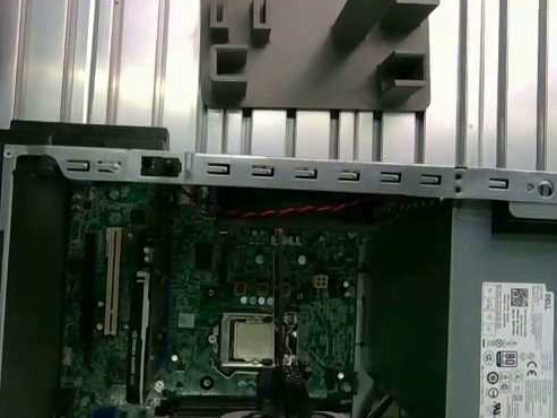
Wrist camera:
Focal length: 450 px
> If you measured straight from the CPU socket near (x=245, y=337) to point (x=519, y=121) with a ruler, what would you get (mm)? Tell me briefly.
Straight line: 322 mm.
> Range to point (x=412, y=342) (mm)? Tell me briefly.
Around 294 mm.
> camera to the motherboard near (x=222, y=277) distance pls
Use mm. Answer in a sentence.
Its depth is about 373 mm.
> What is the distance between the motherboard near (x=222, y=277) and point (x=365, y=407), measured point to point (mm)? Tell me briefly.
Around 170 mm.
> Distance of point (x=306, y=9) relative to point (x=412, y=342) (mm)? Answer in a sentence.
They're about 294 mm apart.
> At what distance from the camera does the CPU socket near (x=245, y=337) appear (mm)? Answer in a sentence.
That's 369 mm.
